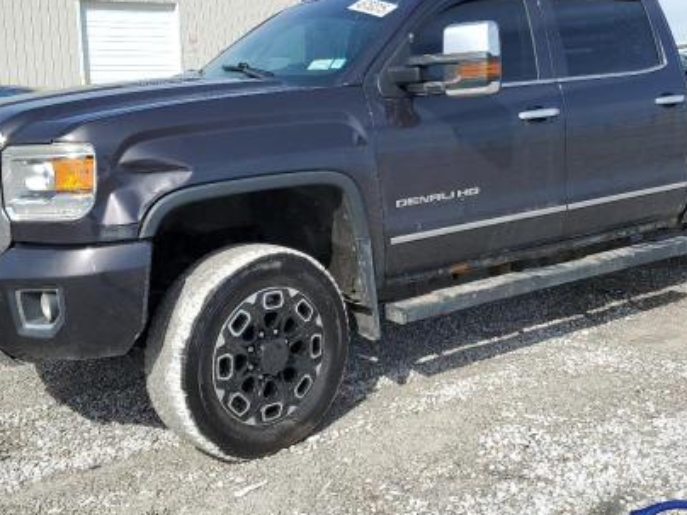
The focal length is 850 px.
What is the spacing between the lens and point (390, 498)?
3.12 meters

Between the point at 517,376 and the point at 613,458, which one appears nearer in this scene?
the point at 613,458

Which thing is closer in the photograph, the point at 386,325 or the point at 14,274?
the point at 14,274

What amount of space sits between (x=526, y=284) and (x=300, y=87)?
1450mm

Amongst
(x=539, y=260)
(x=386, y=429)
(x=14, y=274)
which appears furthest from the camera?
(x=539, y=260)

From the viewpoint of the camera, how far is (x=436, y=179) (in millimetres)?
3829

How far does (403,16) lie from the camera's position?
12.8ft

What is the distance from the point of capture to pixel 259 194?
3713mm

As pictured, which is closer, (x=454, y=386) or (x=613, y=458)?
(x=613, y=458)

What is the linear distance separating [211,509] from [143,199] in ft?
3.76

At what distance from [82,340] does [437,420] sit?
1.54 metres

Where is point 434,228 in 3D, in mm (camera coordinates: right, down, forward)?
(417, -132, 3884)

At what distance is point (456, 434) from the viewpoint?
11.9 feet

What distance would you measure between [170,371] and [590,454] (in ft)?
5.45

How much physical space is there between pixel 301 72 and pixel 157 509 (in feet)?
6.52

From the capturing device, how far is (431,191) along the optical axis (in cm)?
383

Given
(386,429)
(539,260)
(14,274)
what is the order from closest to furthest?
(14,274), (386,429), (539,260)

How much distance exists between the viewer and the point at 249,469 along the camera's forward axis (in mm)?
3415

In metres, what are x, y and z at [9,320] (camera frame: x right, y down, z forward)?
(-1.21, 0.23, 3.19)

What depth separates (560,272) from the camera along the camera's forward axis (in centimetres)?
430

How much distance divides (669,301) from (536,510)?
2960mm

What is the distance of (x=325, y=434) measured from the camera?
369 cm

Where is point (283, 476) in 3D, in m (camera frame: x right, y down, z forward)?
(-0.23, 0.85, 3.34)
